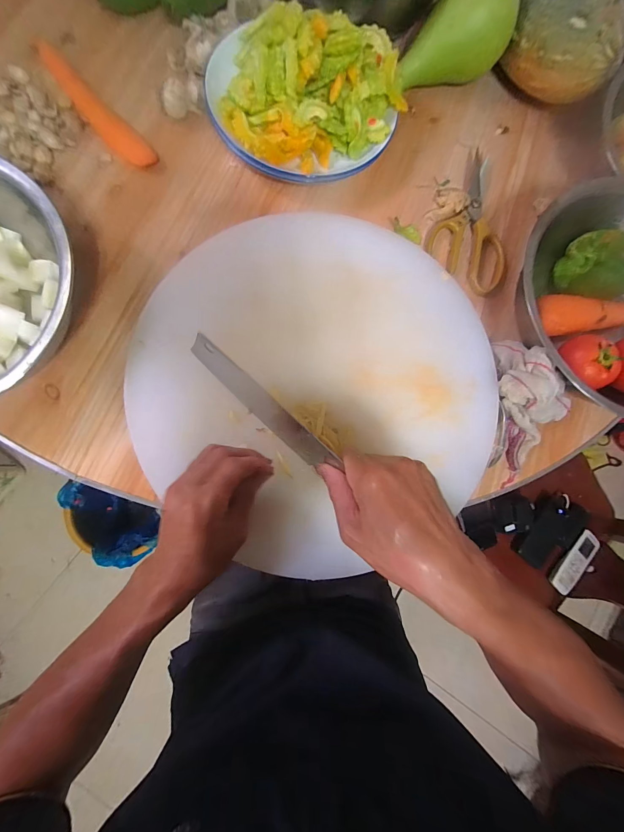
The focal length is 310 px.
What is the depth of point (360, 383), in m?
0.34
